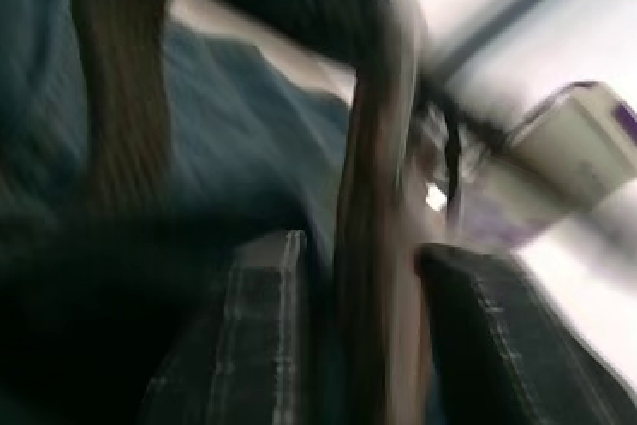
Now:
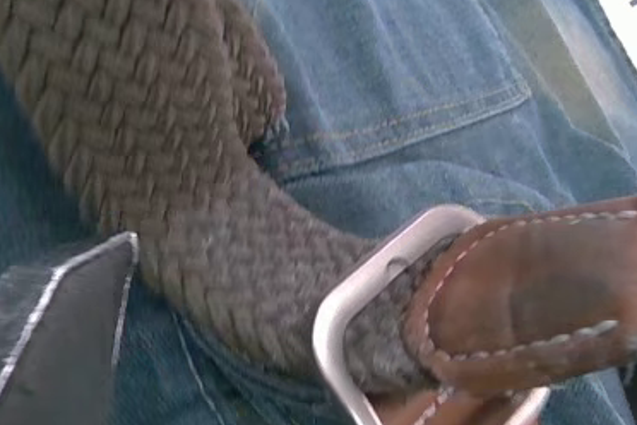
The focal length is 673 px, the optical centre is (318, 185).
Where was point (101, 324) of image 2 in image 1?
on the gripper
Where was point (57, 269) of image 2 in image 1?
on the gripper
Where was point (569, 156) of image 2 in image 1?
hidden
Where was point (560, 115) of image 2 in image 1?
hidden
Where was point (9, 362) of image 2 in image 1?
on the gripper
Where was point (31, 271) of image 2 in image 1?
on the gripper
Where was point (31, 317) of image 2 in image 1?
on the gripper
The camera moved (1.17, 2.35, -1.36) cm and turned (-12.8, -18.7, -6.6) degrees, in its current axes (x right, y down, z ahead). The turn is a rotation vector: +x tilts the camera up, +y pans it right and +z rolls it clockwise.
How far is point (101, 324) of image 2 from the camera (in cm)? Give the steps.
Same point in image 1: it moves with the camera, so can't triangulate
Depth by eye ≈ 9.2 cm
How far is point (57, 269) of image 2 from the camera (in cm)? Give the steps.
Same point in image 1: it moves with the camera, so can't triangulate
Depth by eye ≈ 7.9 cm
